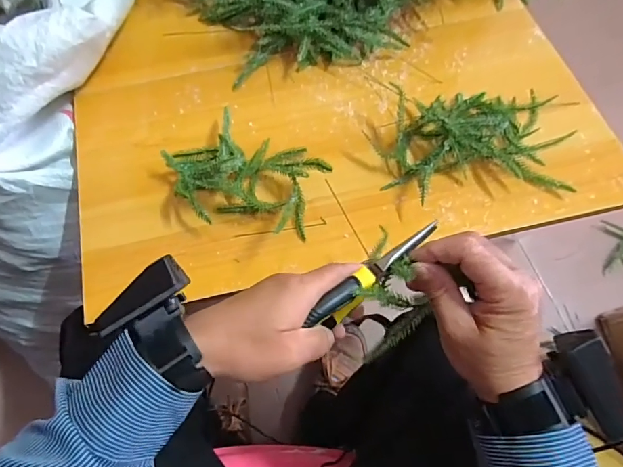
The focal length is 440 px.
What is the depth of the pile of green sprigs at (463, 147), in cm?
47.7
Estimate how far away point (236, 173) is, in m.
0.439
